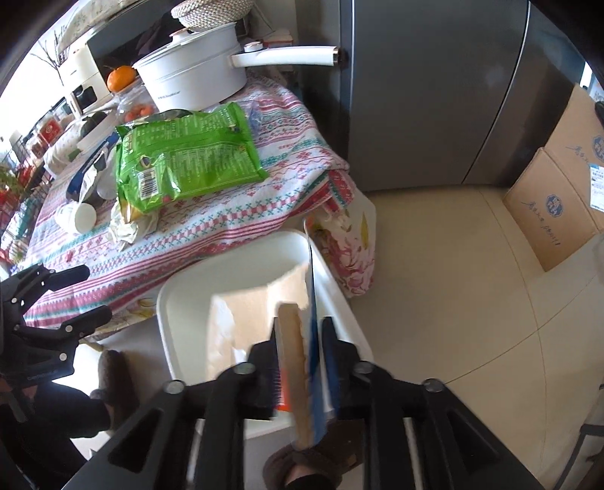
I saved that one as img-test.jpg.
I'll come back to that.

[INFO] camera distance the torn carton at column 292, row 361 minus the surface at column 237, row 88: -27.5 cm
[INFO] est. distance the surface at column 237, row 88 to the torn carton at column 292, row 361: 51.5 cm
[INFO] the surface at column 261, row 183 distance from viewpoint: 24.7 cm
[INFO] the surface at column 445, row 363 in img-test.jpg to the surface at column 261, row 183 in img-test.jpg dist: 52.5 cm
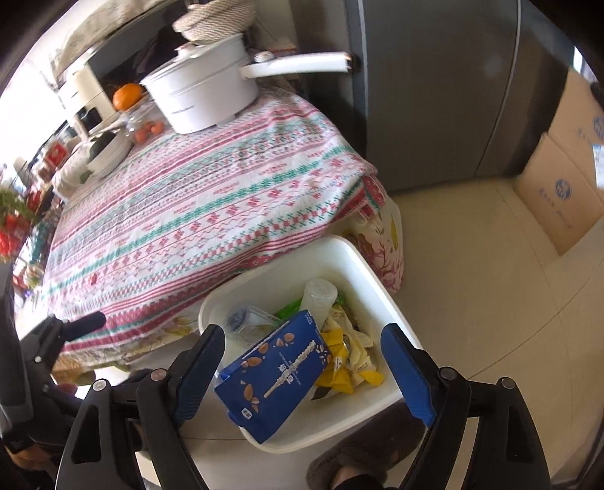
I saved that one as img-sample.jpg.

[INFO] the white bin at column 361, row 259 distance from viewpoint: 27.4 cm
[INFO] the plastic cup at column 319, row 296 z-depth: 34.6 cm
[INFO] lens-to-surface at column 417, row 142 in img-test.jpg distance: 42.8 cm
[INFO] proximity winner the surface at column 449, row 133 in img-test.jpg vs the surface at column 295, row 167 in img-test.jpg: the surface at column 295, row 167 in img-test.jpg
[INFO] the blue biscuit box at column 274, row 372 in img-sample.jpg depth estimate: 25.0 cm
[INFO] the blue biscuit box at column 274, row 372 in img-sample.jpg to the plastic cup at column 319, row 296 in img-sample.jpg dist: 13.7 cm
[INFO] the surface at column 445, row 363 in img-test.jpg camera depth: 43.0 cm
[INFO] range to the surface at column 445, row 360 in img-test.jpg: 43.2 cm
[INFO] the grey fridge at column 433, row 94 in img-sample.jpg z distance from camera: 31.4 cm
